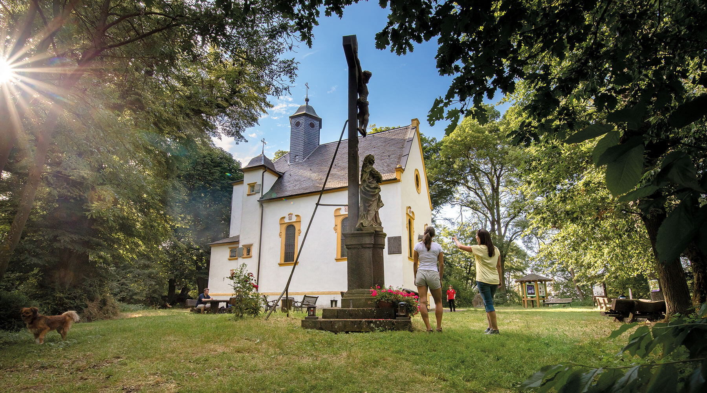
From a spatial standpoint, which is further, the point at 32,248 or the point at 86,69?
the point at 32,248

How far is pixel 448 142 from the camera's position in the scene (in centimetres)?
2608

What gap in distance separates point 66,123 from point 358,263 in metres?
6.13

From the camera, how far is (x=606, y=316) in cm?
1124

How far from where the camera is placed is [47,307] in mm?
10914

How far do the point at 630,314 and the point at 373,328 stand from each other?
6388mm

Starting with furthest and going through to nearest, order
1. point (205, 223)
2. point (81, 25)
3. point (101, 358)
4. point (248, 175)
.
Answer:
point (205, 223), point (248, 175), point (81, 25), point (101, 358)

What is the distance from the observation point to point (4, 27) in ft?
20.0

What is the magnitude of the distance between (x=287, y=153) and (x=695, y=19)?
79.1ft

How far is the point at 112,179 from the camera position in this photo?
913 centimetres

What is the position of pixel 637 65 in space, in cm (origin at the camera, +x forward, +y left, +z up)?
(349, -271, 125)

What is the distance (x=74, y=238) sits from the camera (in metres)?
11.4

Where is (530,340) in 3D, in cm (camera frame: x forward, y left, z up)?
(544, -263, -215)

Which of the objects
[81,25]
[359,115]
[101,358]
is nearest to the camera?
[101,358]

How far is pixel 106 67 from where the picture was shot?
6926 mm

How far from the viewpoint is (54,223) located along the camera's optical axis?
1150 centimetres

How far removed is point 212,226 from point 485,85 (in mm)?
30160

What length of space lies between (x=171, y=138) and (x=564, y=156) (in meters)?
10.9

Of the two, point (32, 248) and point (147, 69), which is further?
point (32, 248)

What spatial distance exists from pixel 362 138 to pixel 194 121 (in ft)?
46.9

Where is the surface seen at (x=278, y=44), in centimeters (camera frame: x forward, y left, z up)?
(688, 141, 286)

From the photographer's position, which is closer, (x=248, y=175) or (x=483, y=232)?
(x=483, y=232)

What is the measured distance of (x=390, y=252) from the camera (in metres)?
16.7
